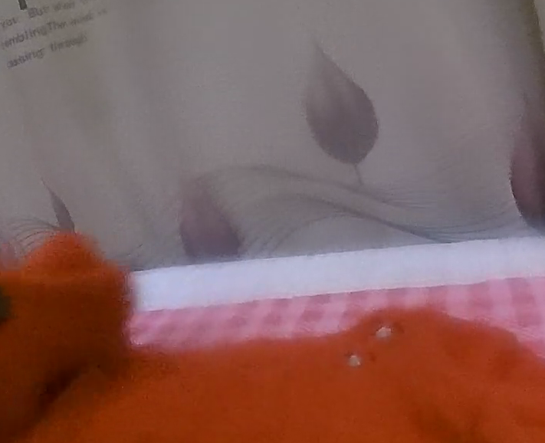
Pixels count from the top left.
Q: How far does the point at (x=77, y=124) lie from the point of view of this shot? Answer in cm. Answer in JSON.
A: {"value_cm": 49.7}
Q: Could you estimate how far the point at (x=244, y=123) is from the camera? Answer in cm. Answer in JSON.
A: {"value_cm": 46.3}
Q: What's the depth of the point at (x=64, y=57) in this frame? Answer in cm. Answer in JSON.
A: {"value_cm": 47.7}
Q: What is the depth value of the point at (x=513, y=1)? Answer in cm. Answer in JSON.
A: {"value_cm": 36.9}
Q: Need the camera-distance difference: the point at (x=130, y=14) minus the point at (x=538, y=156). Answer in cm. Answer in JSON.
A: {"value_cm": 6.2}
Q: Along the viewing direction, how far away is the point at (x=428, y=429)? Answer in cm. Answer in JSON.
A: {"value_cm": 19.1}
